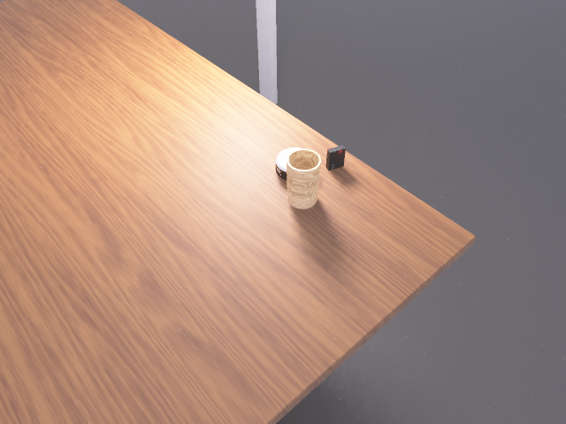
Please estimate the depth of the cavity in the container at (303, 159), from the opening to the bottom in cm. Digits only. 10.6
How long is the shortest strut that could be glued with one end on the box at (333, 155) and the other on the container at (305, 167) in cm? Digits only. 7.2
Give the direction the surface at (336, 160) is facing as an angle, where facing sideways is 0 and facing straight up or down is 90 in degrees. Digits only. 0
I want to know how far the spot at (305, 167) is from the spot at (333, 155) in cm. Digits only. 9.1
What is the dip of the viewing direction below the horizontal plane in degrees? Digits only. 47
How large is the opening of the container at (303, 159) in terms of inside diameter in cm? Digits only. 6.0
